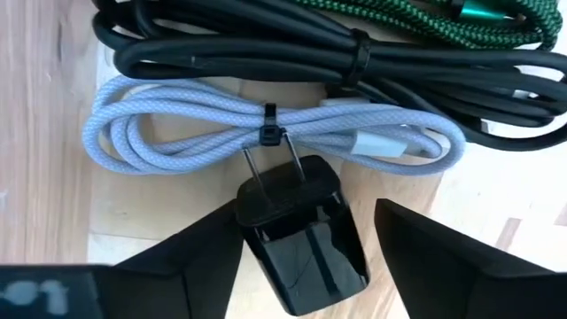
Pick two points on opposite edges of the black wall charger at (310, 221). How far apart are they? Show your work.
True span ≈ 3.1 cm
Edge pixels: (248, 245), (348, 208)
Span in pixels = √((348 - 248)² + (245 - 208)²) = 107 px
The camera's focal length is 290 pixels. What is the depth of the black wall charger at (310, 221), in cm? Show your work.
Distance from the camera = focal length × true span / span in pixels = 290 × 3.1 / 107 = 8.4 cm
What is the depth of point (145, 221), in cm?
10.4
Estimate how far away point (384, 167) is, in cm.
9.9
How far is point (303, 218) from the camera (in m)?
0.082
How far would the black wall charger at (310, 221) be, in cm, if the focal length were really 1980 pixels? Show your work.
Distance from the camera = focal length × true span / span in pixels = 1980 × 3.1 / 107 = 57.4 cm
